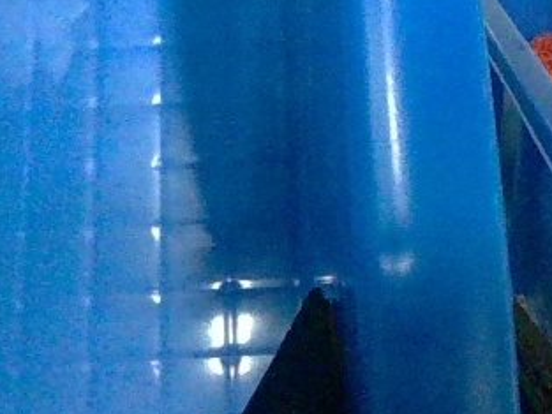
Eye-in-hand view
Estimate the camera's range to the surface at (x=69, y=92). 24.5 cm
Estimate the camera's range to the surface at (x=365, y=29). 7.9 cm
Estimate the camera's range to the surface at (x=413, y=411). 7.1 cm
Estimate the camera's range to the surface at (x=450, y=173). 7.5 cm
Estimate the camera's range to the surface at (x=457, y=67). 7.8 cm
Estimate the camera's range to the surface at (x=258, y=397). 8.0 cm
